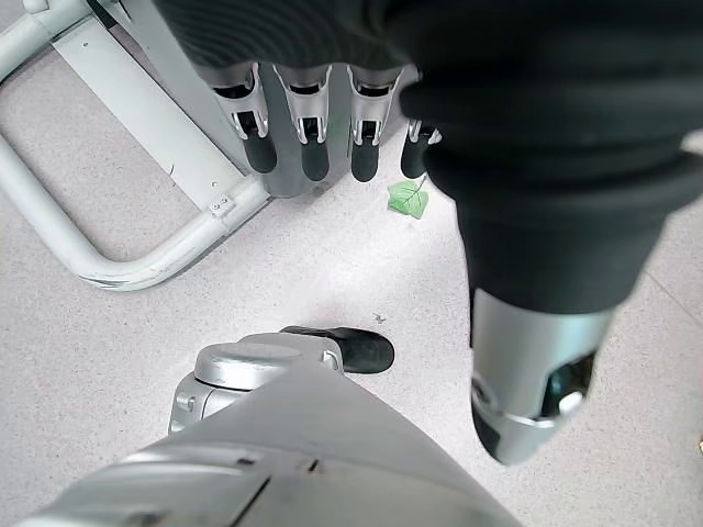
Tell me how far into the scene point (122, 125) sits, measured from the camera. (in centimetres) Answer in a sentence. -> From the viewpoint of this photo, point (122, 125) is 62.6cm away.
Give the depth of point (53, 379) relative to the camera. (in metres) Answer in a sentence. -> From where the picture was taken, point (53, 379) is about 0.556m away.
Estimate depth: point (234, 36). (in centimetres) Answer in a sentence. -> In this image, the depth of point (234, 36) is roughly 8.0cm.
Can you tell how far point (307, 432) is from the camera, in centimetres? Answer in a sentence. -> The distance between the lens and point (307, 432) is 12.2cm.
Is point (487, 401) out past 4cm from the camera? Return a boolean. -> True
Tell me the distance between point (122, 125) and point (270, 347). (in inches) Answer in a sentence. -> Taking depth into account, point (122, 125) and point (270, 347) are 24.8in apart.
